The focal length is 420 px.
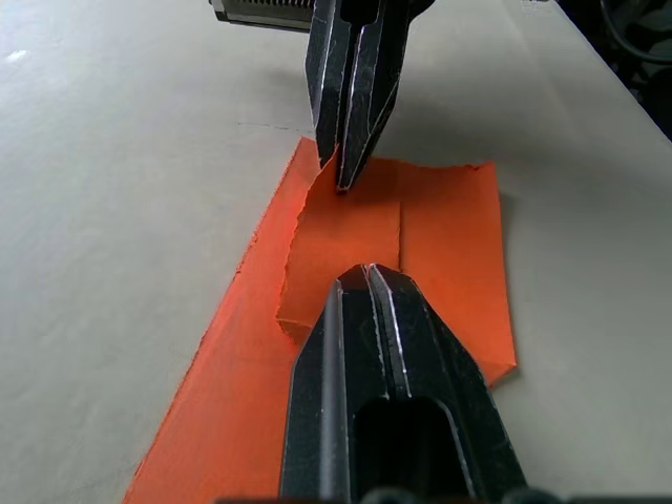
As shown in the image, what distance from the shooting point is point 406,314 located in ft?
0.223

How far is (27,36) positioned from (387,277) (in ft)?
0.656

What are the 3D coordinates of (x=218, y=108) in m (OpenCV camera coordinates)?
(-0.044, -0.053, 0.155)

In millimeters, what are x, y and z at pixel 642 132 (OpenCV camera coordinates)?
(138, -53, 184)

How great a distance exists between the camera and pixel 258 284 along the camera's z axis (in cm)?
10.4

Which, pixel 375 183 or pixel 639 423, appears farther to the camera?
pixel 375 183

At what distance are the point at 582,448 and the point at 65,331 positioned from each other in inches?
4.59

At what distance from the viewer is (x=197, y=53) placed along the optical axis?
0.598 ft

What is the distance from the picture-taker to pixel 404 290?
0.074 meters

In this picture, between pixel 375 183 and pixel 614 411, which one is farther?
pixel 375 183

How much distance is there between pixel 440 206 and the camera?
0.130 meters

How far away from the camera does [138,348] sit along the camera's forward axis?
0.092 meters

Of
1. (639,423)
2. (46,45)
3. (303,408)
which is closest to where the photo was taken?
(303,408)

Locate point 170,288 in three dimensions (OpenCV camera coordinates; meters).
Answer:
(-0.041, 0.009, 0.103)

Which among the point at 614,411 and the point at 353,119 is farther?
the point at 353,119

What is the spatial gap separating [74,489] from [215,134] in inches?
4.31

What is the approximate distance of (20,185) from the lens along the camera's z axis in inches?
4.72

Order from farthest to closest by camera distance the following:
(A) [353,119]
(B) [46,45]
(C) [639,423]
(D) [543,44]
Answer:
1. (D) [543,44]
2. (B) [46,45]
3. (A) [353,119]
4. (C) [639,423]

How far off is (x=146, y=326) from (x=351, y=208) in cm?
6.3

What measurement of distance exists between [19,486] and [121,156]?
95 mm

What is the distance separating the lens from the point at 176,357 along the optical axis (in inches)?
3.59

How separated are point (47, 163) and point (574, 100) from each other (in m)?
0.222

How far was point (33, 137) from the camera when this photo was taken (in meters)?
0.135
